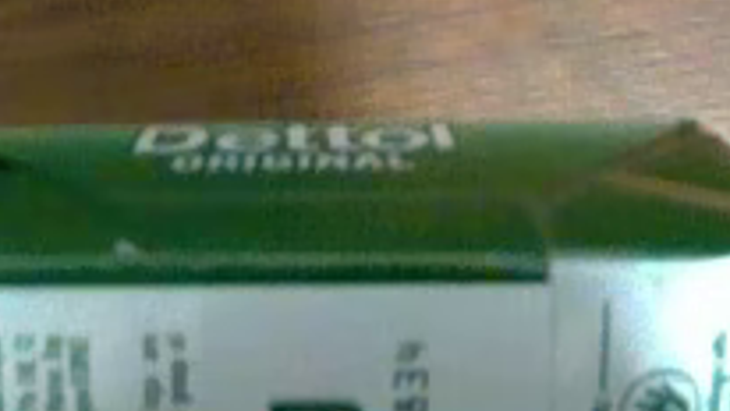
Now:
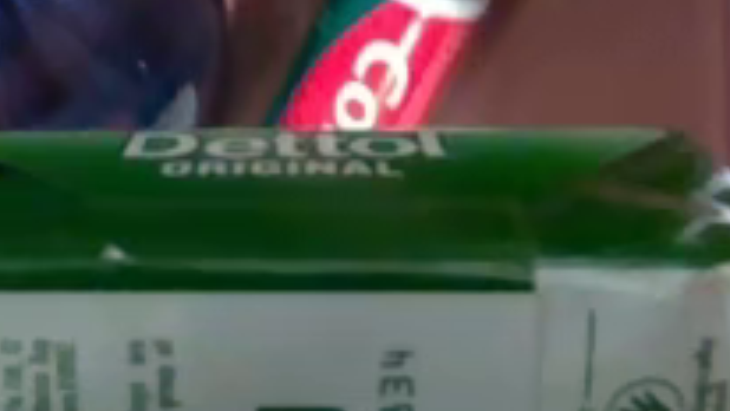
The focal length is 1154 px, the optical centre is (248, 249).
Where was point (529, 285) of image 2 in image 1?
moved
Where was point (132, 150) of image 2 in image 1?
on the gripper
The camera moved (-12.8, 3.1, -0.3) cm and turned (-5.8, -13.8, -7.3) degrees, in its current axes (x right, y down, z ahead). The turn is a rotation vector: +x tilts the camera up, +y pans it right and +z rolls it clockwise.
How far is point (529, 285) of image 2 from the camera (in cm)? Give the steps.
Same point in image 1: it moved, so can't triangulate
Estimated depth ~ 5.8 cm
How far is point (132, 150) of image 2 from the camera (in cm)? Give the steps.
Same point in image 1: it moves with the camera, so can't triangulate
Estimated depth ~ 6.9 cm
